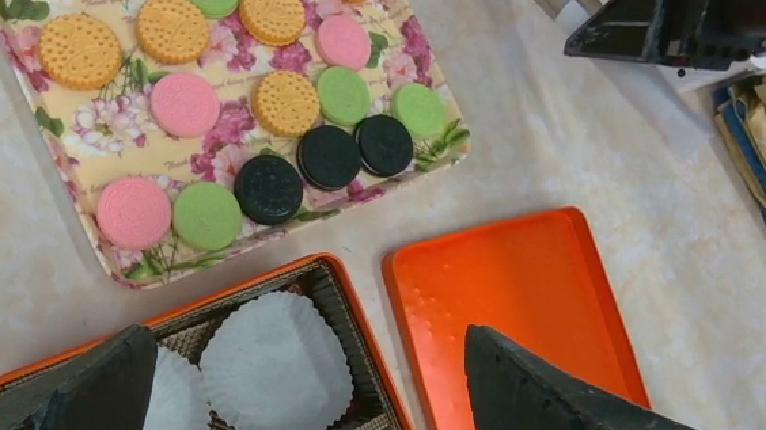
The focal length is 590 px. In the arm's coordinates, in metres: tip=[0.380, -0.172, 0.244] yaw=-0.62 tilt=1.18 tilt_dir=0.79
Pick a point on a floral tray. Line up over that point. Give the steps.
Floral tray: at (107, 141)
Going straight down, the gripper lands at: (170, 390)
Gap right in the picture ≈ -0.049 m
Gap up in the picture ≈ 0.149 m
Picture right, in the arm's axes = (cos(yaw), sin(yaw)) = (cos(-0.62), sin(-0.62)) = (0.814, -0.581)
Picture up, in the arm's axes = (-sin(yaw), cos(yaw)) = (0.581, 0.814)
Move = gap right × picture right + gap up × picture up = -0.049 × (0.814, -0.581) + 0.149 × (0.581, 0.814) = (0.047, 0.150) m
New position = tip + move = (0.380, -0.172) + (0.047, 0.150) = (0.427, -0.022) m
Length of the move = √(0.047² + 0.150²) = 0.157 m
Lined up before moving (within 0.02 m)? 0.157 ≥ 0.02, so no
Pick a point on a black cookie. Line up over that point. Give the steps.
Black cookie: at (266, 185)
Going straight down, the gripper lands at: (170, 390)
Gap right in the picture ≈ 0.052 m
Gap up in the picture ≈ 0.133 m
Picture right, in the arm's axes = (cos(yaw), sin(yaw)) = (cos(-0.62), sin(-0.62)) = (0.814, -0.581)
Picture up, in the arm's axes = (-sin(yaw), cos(yaw)) = (0.581, 0.814)
Move = gap right × picture right + gap up × picture up = 0.052 × (0.814, -0.581) + 0.133 × (0.581, 0.814) = (0.120, 0.078) m
New position = tip + move = (0.380, -0.172) + (0.120, 0.078) = (0.500, -0.094) m
Length of the move = √(0.120² + 0.078²) = 0.143 m
Lined up before moving (within 0.02 m)? 0.143 ≥ 0.02, so no
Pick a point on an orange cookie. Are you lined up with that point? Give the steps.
Orange cookie: at (79, 46)
Going straight down, the gripper lands at: (170, 390)
Gap right in the picture ≈ -0.072 m
Gap up in the picture ≈ 0.203 m
Picture right, in the arm's axes = (cos(yaw), sin(yaw)) = (cos(-0.62), sin(-0.62)) = (0.814, -0.581)
Picture up, in the arm's axes = (-sin(yaw), cos(yaw)) = (0.581, 0.814)
Move = gap right × picture right + gap up × picture up = -0.072 × (0.814, -0.581) + 0.203 × (0.581, 0.814) = (0.059, 0.207) m
New position = tip + move = (0.380, -0.172) + (0.059, 0.207) = (0.439, 0.035) m
Length of the move = √(0.059² + 0.207²) = 0.215 m
Lined up (within 0.02 m)? 0.215 ≥ 0.02, so no
